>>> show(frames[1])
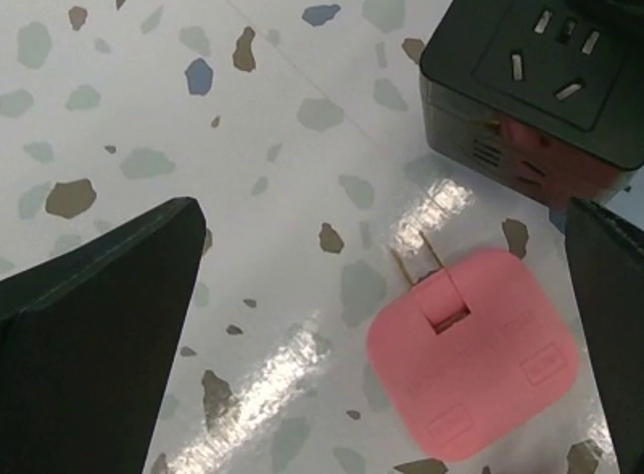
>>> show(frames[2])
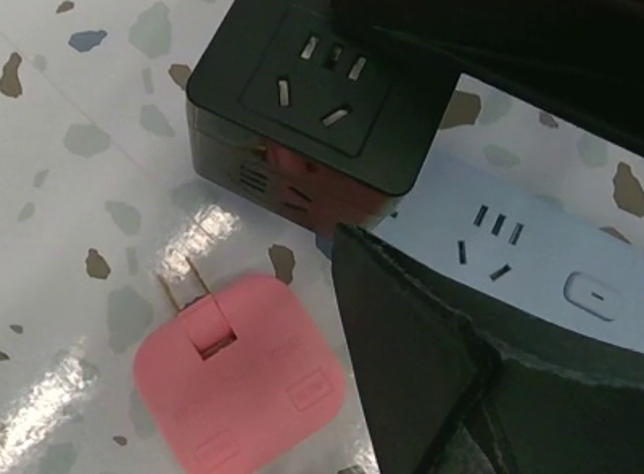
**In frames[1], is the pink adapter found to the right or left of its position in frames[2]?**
right

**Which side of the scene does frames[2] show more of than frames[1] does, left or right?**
right

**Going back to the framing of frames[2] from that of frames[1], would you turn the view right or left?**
right

